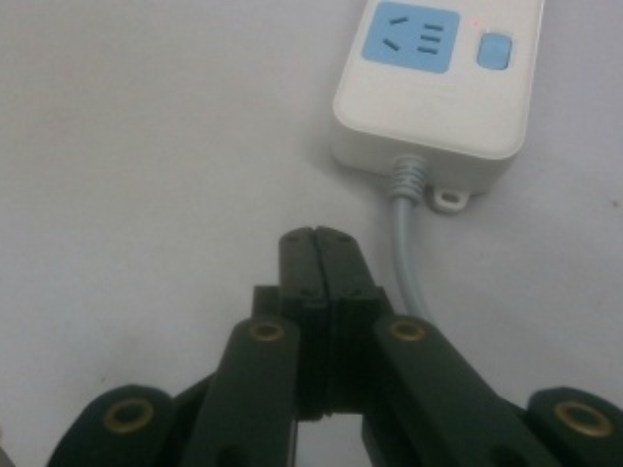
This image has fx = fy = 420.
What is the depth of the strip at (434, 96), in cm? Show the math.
Physical size ≈ 6.9 cm
Edge pixels: (339, 83), (528, 110)
Size in pixels = √((528 − 339)² + (110 − 83)²) = 191 px
Depth = focal length × physical size / size in pixels = 420 × 6.9 / 191 = 15.2 cm
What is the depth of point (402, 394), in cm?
6.1
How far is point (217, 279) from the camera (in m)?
0.167
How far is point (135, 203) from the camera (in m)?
0.183
